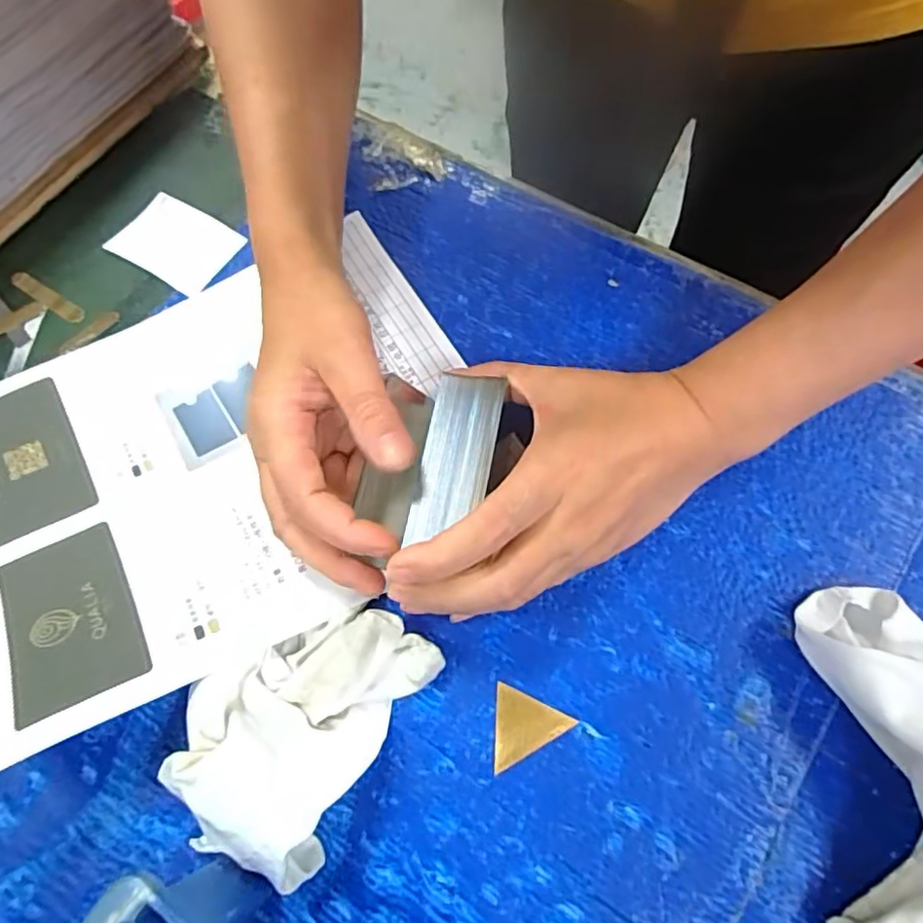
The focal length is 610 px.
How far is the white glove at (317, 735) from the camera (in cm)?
25.3
